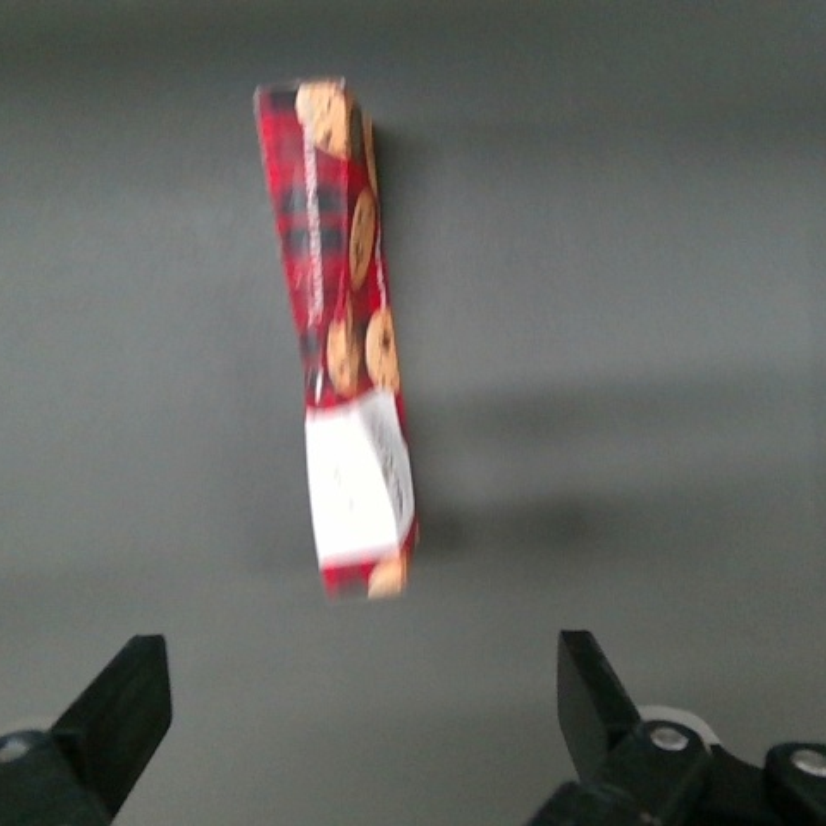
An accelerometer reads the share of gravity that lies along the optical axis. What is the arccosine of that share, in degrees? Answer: About 9°.
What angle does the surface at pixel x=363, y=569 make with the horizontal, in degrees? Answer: About 10°.
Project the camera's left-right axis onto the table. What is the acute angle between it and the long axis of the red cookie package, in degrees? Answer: About 84°.
